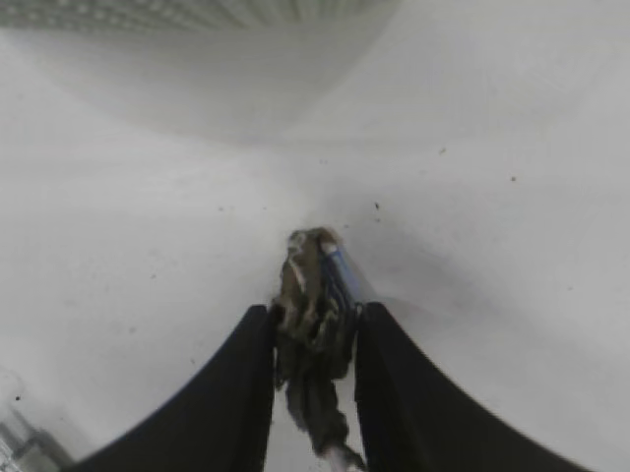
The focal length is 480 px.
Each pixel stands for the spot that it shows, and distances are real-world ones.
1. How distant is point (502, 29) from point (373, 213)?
~53 mm.
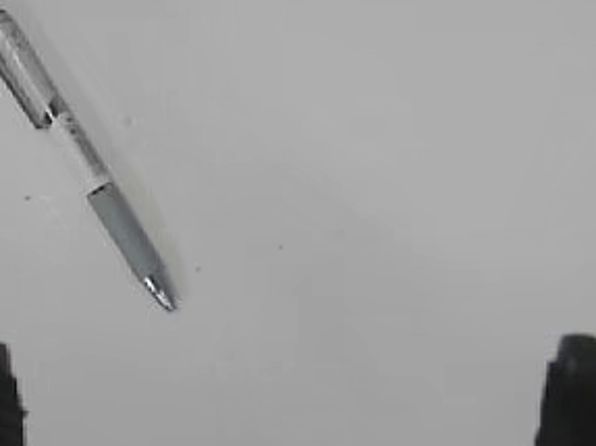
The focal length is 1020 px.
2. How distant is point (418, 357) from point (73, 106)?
~170 mm.
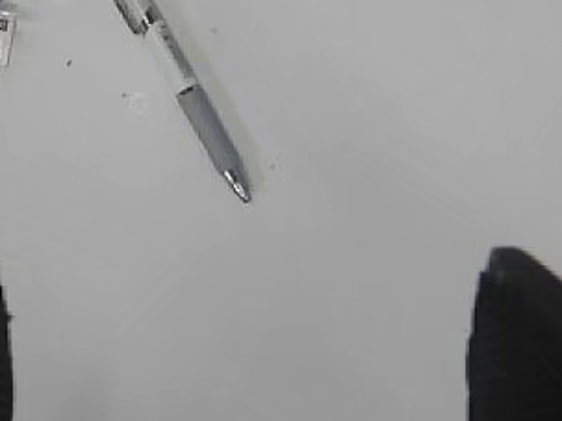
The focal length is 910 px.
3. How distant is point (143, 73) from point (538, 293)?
~318 mm.
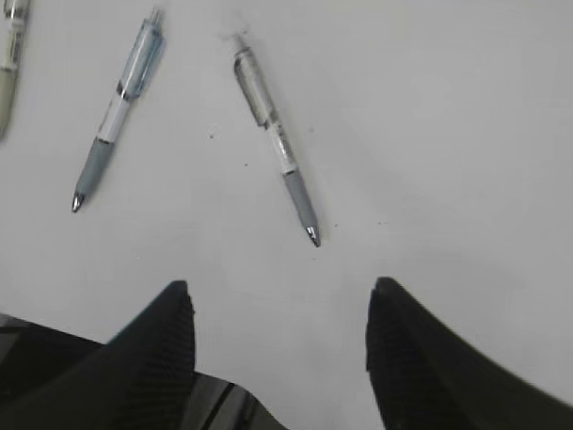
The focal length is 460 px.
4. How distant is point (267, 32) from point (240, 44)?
~19 mm.
